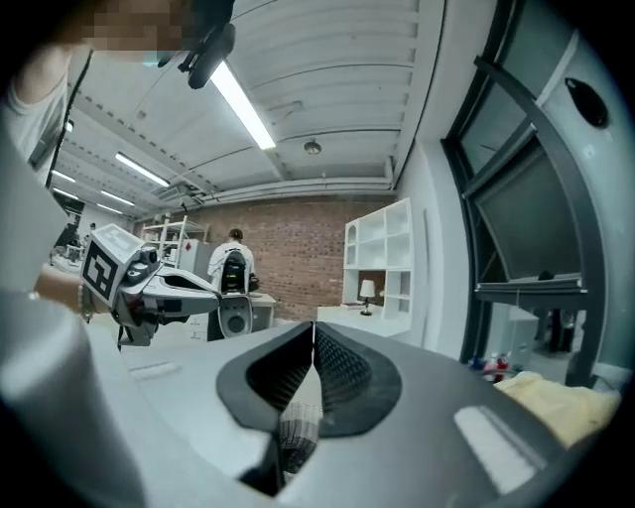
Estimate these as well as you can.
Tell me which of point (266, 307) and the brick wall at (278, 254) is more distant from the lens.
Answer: the brick wall at (278, 254)
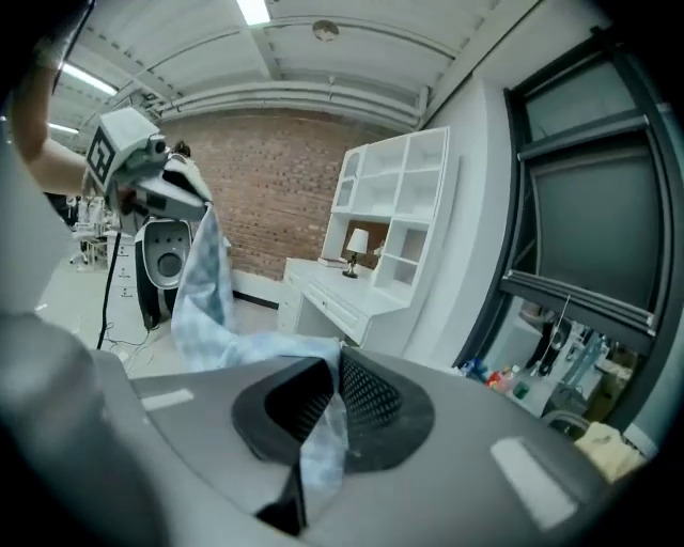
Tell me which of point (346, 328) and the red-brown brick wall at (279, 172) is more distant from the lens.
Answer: the red-brown brick wall at (279, 172)
